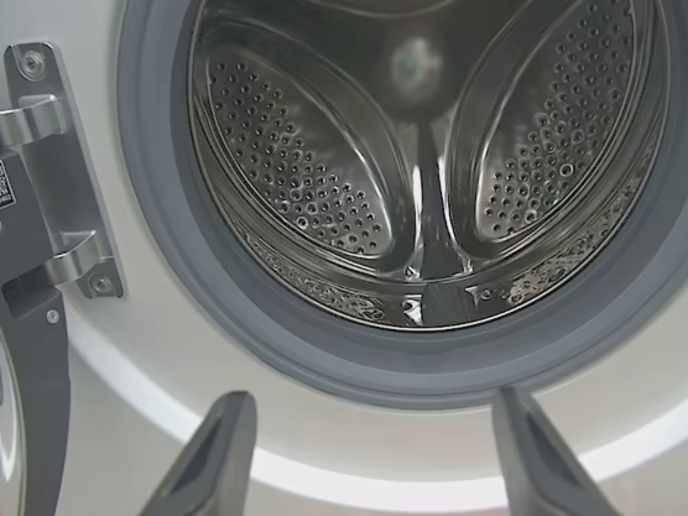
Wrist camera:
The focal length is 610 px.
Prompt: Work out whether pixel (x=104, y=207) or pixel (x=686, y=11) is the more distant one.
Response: pixel (x=104, y=207)

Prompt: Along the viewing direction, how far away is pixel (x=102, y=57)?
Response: 323 millimetres

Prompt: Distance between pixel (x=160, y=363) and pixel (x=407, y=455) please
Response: 176 millimetres

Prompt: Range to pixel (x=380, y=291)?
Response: 403 millimetres

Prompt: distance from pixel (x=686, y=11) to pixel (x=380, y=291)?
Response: 223 millimetres

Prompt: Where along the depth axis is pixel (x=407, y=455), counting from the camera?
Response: 402 millimetres

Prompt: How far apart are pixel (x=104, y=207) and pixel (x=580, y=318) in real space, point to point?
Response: 289 millimetres

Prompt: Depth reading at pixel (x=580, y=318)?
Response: 368 millimetres

